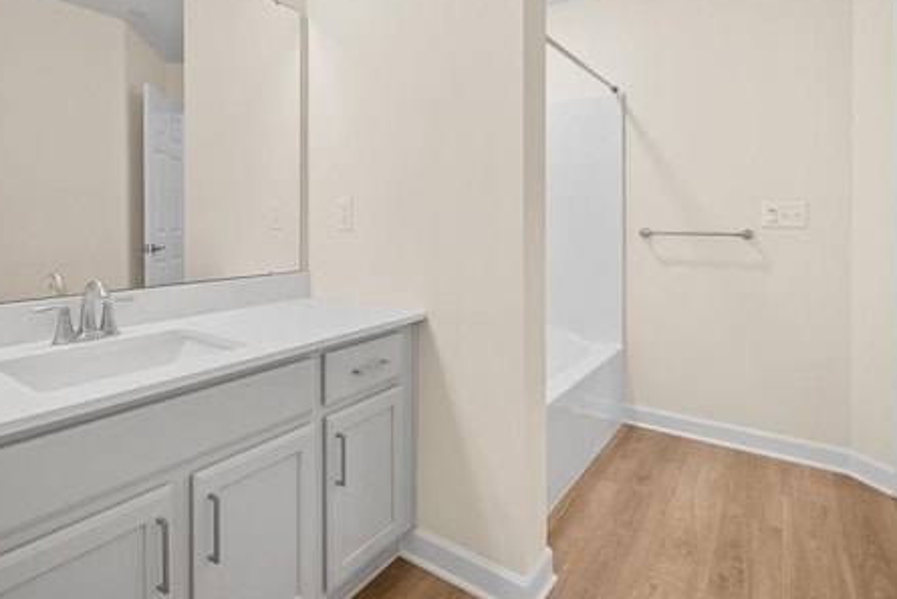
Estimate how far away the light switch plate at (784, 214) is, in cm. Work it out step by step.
Endpoints: (760, 214), (807, 214)
Real span ≈ 21.9 cm
Span in pixels = 807 - 760 = 47 px
Focal length ≈ 530 px
Distance from the camera = focal length · real span / span in pixels = 530 · 21.9 / 47 = 247.0 cm
